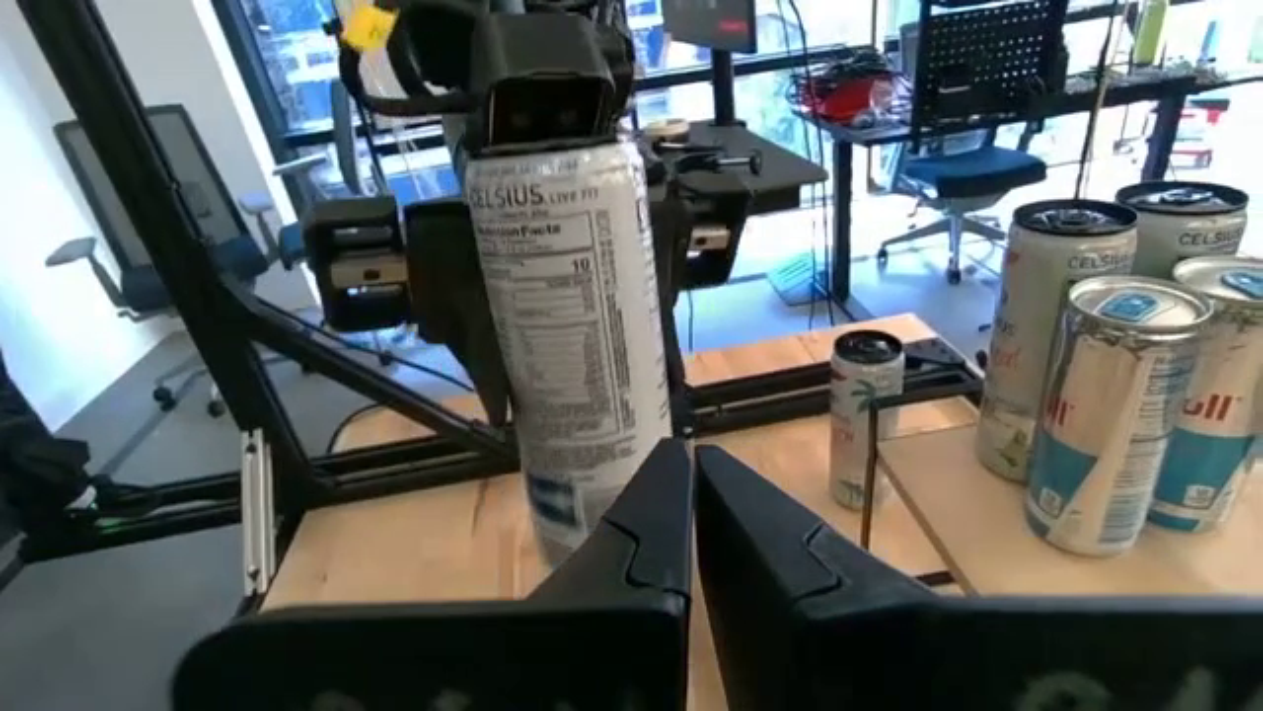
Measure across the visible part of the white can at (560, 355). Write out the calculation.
Real span ≈ 5.2 cm
Edges: (506, 362), (661, 343)
Span in pixels = sqrt((661 - 506)^2 + (362 - 343)^2) = 156 px
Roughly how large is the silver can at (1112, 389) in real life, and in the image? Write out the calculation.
Real span ≈ 14.1 cm
Edges: (1061, 548), (1148, 279)
Span in pixels = sqrt((1148 - 1061)^2 + (548 - 279)^2) = 283 px
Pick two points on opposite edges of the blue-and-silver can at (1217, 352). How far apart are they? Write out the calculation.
Real span ≈ 13.9 cm
Edges: (1199, 530), (1228, 257)
Span in pixels = sqrt((1228 - 1199)^2 + (530 - 257)^2) = 275 px
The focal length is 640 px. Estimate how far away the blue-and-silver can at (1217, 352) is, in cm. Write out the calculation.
Depth = focal length * real span / span in pixels = 640 * 13.9 / 275 = 32.3 cm
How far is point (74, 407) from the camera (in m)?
2.699
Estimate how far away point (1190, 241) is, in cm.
30.7
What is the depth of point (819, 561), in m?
0.065
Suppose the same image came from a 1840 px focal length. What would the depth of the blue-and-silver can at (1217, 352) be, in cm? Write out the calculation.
Depth = focal length * real span / span in pixels = 1840 * 13.9 / 275 = 93.0 cm
